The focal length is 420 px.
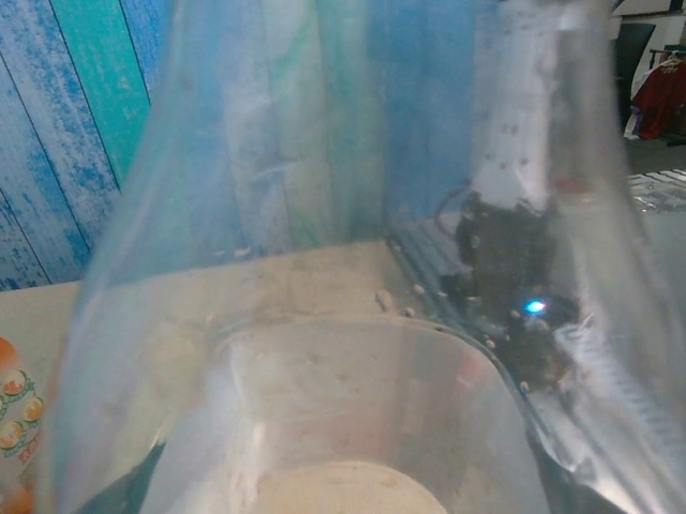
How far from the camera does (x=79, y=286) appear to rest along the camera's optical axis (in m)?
0.594

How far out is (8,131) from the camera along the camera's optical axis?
0.573 m

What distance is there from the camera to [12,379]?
0.282 meters

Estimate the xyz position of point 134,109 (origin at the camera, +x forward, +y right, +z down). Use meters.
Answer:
(0.581, -0.295, -0.207)

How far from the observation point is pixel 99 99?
56.9cm

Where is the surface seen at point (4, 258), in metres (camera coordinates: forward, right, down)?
(0.655, -0.539, 0.002)

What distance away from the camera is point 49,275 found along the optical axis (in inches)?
26.73

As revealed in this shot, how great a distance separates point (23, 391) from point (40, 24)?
1.568 feet

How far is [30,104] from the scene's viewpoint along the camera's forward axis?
56.1cm

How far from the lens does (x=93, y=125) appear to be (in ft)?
1.917

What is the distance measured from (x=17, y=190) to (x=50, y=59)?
0.201m

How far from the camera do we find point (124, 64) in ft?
1.817

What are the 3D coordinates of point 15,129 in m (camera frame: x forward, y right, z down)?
(0.573, -0.456, -0.178)

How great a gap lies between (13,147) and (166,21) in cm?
28.4

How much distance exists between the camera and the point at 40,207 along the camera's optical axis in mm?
627
